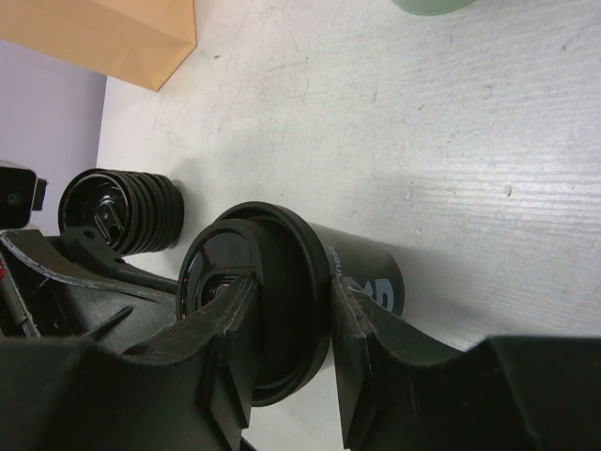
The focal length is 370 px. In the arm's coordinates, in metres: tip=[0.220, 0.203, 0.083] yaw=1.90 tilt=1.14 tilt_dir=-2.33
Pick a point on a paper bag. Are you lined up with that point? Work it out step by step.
Paper bag: pixel (134, 41)
Where the gripper would land if lowered vertically: (358, 267)
Error right in the picture ≈ -0.307 m
Error up in the picture ≈ 0.242 m
Picture right, in the arm's axes = (cos(yaw), sin(yaw)) = (cos(1.90), sin(1.90)) = (-0.323, 0.946)
Picture up, in the arm's axes = (-sin(yaw), cos(yaw)) = (-0.946, -0.323)
Move = error right · picture right + error up · picture up = -0.307 · (-0.323, 0.946) + 0.242 · (-0.946, -0.323) = (-0.130, -0.369) m
Target = tip + move = (0.220, 0.203) + (-0.130, -0.369) = (0.090, -0.166) m
Length of the move = √((-0.130)² + (-0.369)²) = 0.391 m
Lined up (within 0.02 m)? 0.391 ≥ 0.02, so no
